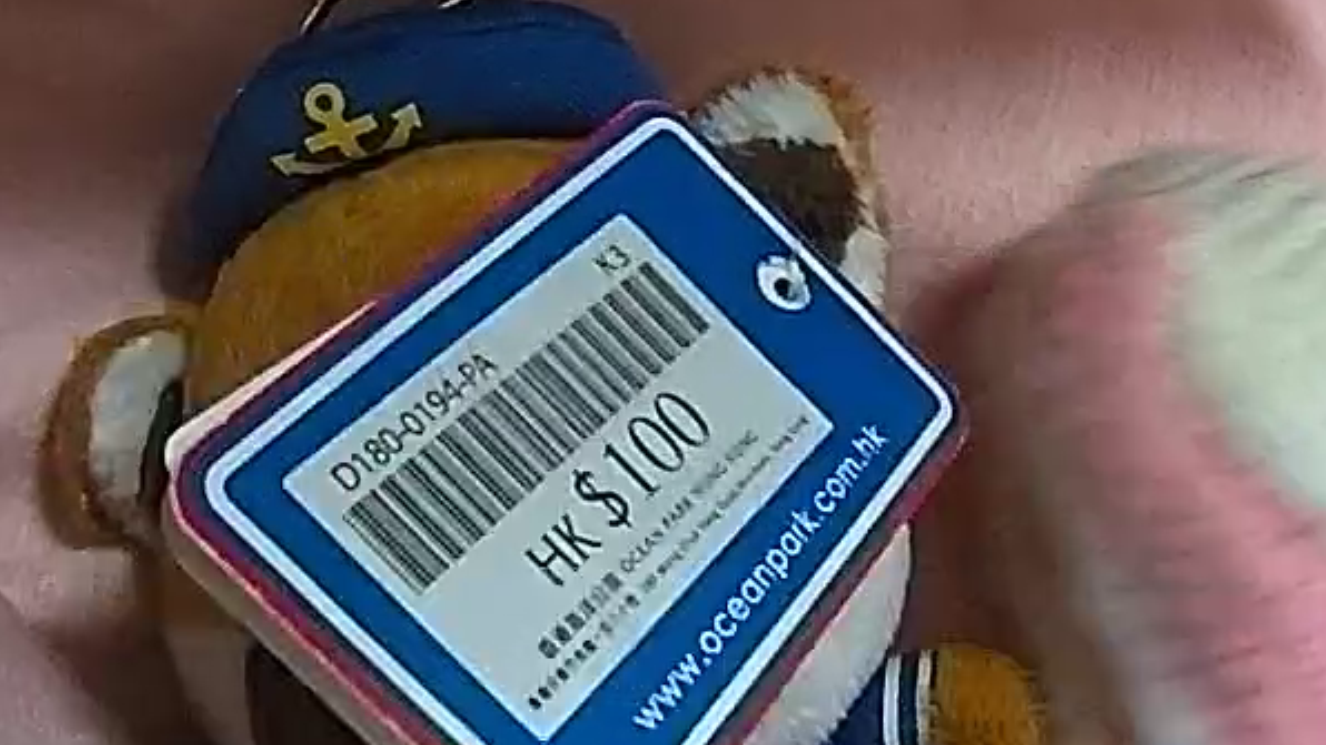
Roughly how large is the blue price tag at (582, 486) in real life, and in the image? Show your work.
True span ≈ 3.9 cm
Edge pixels: (389, 302), (795, 689)
Apparent span = √((795 − 389)² + (689 − 302)²) = 561 px
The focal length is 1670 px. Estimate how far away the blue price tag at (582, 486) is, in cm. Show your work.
Distance = focal length × true span / apparent span = 1670 × 3.9 / 561 = 11.6 cm
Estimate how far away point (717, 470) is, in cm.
12.1
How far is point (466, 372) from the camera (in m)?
0.115
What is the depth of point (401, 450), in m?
0.110
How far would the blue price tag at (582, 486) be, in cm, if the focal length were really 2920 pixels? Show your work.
Distance = focal length × true span / apparent span = 2920 × 3.9 / 561 = 20.3 cm
